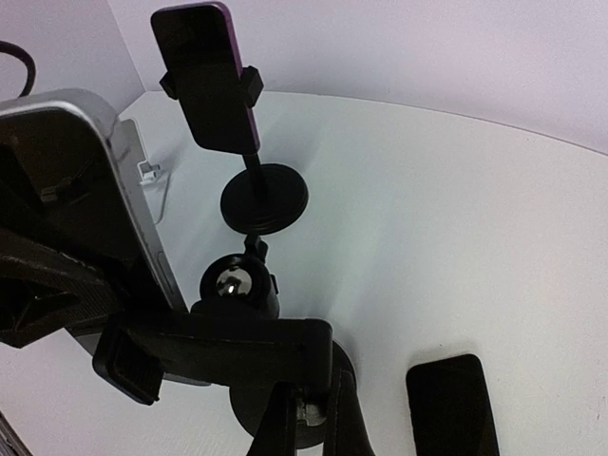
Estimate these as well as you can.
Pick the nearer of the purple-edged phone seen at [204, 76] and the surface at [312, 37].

purple-edged phone seen at [204, 76]

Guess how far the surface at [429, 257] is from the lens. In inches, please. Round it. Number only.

13

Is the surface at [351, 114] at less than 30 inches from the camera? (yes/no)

Yes

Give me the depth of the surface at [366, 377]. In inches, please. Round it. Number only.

10

